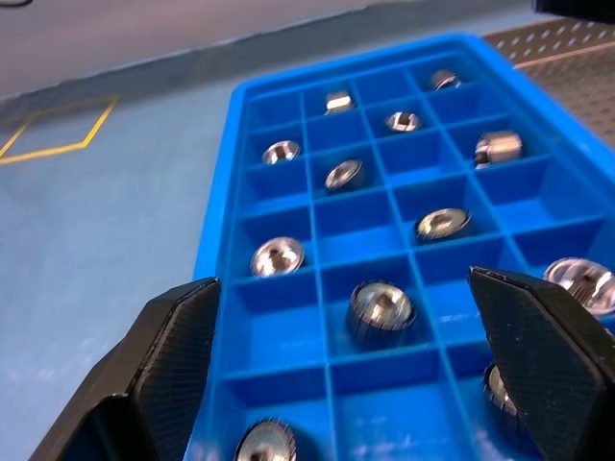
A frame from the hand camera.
The camera sees the surface at x=409, y=339 at a depth of 19.0cm.
The distance from the surface at x=42, y=284 to the surface at x=131, y=233 is 8.1cm.
The estimated depth of the surface at x=172, y=414 from the camera is 7.0cm.
The straight-line distance between the surface at x=241, y=205 and the surface at x=409, y=339 is 13.9cm.
The surface at x=546, y=337 lies at roughly 7.1cm from the camera.
